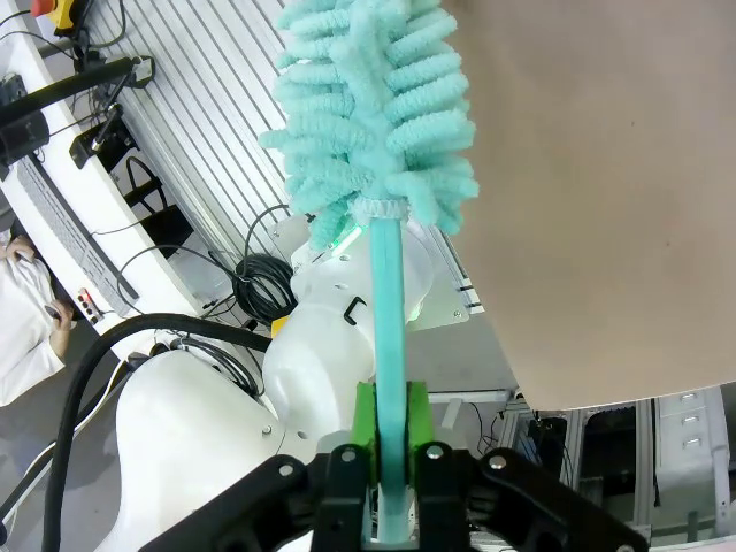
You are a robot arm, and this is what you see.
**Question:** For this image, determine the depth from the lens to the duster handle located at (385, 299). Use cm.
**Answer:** 11.5 cm

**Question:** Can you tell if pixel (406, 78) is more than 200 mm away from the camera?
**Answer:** No

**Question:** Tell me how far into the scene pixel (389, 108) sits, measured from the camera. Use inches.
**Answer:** 4.1 in

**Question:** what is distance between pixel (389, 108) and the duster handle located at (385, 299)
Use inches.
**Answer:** 2.0 in

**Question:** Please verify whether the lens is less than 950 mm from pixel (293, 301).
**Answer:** Yes

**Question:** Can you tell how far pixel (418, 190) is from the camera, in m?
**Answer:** 0.105 m

